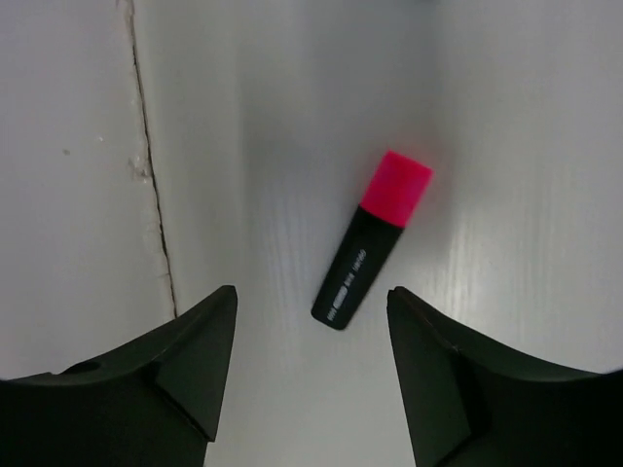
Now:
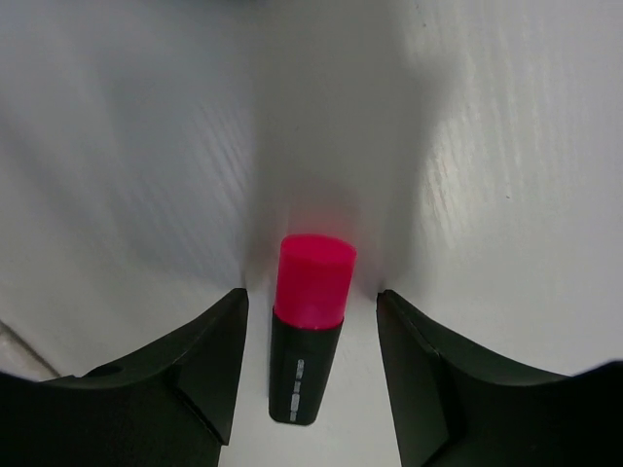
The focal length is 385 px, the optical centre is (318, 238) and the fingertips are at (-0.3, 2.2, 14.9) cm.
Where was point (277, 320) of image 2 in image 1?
[360, 211]
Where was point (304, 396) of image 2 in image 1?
[351, 293]
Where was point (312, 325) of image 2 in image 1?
[387, 218]
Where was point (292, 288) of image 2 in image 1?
[384, 185]
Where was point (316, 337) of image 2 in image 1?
[385, 233]
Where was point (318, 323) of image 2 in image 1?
[391, 218]
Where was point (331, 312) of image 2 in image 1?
[402, 213]
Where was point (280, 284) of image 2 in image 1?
[373, 183]
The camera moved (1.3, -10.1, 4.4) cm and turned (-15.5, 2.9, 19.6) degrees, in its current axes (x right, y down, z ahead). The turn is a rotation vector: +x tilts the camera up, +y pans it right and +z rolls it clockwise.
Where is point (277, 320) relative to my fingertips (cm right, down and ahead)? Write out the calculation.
Match in image 1: (360, 211)
Lens distortion: small
Without the rotation = (360, 211) rotated by (15.5, -2.9, -19.6) degrees = (312, 94)
Disparity in y = 94 − 320 = -226 px
Pixels from centre = 94 − 238 = -144 px
Depth = (focal length × move down − pixels from centre × move ahead) ÷ disparity = (385 × (-10.1) − (-144) × 4.4) ÷ (-226) = (-3888.5 − (-633.6)) ÷ (-226) = -3254.9 ÷ (-226) = 14.4 cm
Right of the camera = (x − centre x) × depth ÷ focal length = (277 − 318) × 14.4 ÷ 385 = -1.5 cm
Down from the camera = (y − centre y) × depth ÷ focal length = (320 − 238) × 14.4 ÷ 385 = 3.1 cm
From the fingertips = (right, down, depth) − fingertips = (-1.5, 3.1, 14.4) − (-0.3, 2.2, 14.9) = (-1.2, 0.9, -0.5) cm
Between the fingers? yes
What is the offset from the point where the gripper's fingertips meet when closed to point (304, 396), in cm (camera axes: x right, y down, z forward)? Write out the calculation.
Match in image 1: (351, 293)
Lens distortion: small
Without the rotation = (351, 293) rotated by (15.5, -2.9, -19.6) degrees = (330, 179)
Disparity in y = 179 − 396 = -217 px
Pixels from centre = 179 − 238 = -59 px
Depth = (focal length × move down − pixels from centre × move ahead) ÷ disparity = (385 × (-10.1) − (-59) × 4.4) ÷ (-217) = (-3888.5 − (-259.6)) ÷ (-217) = -3628.9 ÷ (-217) = 16.7 cm
Right of the camera = (x − centre x) × depth ÷ focal length = (304 − 318) × 16.7 ÷ 385 = -0.6 cm
Down from the camera = (y − centre y) × depth ÷ focal length = (396 − 238) × 16.7 ÷ 385 = 6.9 cm
From the fingertips = (right, down, depth) − fingertips = (-0.6, 6.9, 16.7) − (-0.3, 2.2, 14.9) = (-0.3, 4.7, 1.8) cm
Between the fingers? no
